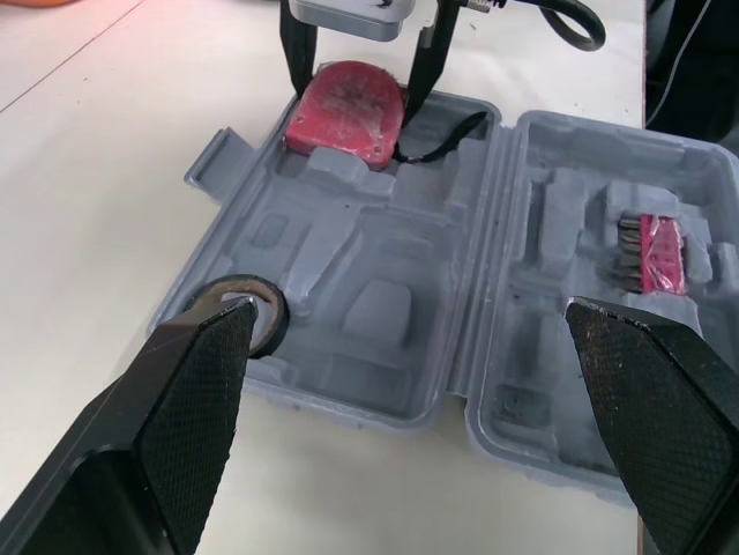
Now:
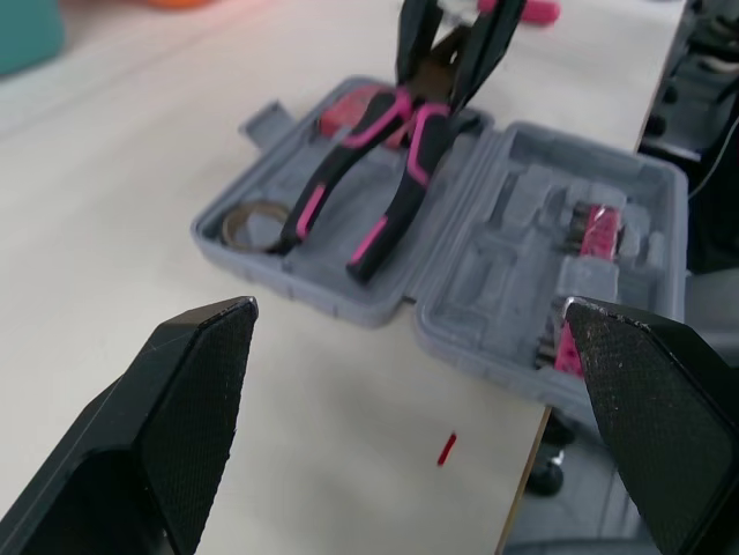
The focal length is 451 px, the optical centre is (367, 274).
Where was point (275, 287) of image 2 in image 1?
[275, 404]
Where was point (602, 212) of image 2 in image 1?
[656, 225]
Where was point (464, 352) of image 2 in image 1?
[545, 470]
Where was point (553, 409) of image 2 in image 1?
hidden
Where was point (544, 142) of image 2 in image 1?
[565, 136]
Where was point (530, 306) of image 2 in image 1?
hidden
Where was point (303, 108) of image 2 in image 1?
[259, 123]
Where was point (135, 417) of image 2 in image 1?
on the gripper
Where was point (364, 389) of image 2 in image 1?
[421, 534]
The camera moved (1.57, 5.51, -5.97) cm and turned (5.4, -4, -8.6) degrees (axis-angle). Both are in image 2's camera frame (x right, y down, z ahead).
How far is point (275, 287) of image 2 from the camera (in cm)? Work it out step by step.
Same point in image 1: (275, 404)
Lens distortion: small
Without the rotation = (275, 404) rotated by (-5.4, 4, 8.6) degrees = (283, 436)
Shift in y = 436 - 287 = 149 px
Pixels from centre = 436 - 274 = 162 px
Depth = (focal length · move down - pixels from centre · move ahead) / shift = (451 · 5.51 - 162 · (-5.97)) / 149 = (2485.01 - (-967.14)) / 149 = 3452.15 / 149 = 23.2 cm
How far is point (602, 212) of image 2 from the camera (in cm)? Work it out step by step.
Same point in image 1: (656, 225)
Lens distortion: small
Without the rotation = (656, 225) rotated by (-5.4, 4, 8.6) degrees = (703, 314)
Shift in y = 314 - 212 = 102 px
Pixels from centre = 314 - 274 = 40 px
Depth = (focal length · move down - pixels from centre · move ahead) / shift = (451 · 5.51 - 40 · (-5.97)) / 102 = (2485.01 - (-238.8)) / 102 = 2723.81 / 102 = 26.7 cm
